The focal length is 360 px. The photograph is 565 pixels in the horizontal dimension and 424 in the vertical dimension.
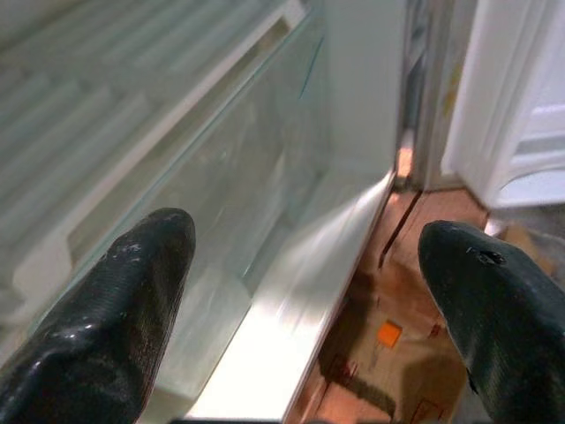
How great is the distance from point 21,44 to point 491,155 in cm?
42.8

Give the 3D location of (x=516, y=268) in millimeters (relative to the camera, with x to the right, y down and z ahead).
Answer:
(44, 11, 67)

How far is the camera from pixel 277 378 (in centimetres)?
33.3

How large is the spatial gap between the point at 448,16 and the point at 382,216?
0.854 feet

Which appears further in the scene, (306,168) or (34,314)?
(306,168)

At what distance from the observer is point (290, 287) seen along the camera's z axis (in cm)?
38.9

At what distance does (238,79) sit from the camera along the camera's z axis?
259 millimetres

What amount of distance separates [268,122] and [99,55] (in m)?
0.143

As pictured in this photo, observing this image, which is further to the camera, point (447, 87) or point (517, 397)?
point (447, 87)

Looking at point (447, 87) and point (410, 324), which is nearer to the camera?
point (447, 87)

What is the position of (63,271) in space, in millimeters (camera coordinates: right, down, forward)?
(-110, 30, 176)

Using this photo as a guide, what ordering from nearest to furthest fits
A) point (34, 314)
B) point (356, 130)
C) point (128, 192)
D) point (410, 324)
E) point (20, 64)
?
point (34, 314)
point (128, 192)
point (20, 64)
point (356, 130)
point (410, 324)

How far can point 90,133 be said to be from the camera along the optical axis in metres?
0.206

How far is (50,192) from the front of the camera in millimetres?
184

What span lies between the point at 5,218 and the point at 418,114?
37.9 cm

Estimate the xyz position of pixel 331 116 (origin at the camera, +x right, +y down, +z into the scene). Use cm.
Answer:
(5.6, -11.6, 43.2)

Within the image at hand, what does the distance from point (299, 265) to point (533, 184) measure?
254 mm

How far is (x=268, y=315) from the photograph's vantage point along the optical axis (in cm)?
37.3

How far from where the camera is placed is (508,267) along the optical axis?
0.067 m

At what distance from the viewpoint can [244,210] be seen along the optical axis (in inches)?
13.25

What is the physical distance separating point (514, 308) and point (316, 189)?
0.404 metres

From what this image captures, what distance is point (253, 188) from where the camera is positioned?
1.124 ft

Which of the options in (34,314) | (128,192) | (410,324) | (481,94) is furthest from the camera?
(410,324)
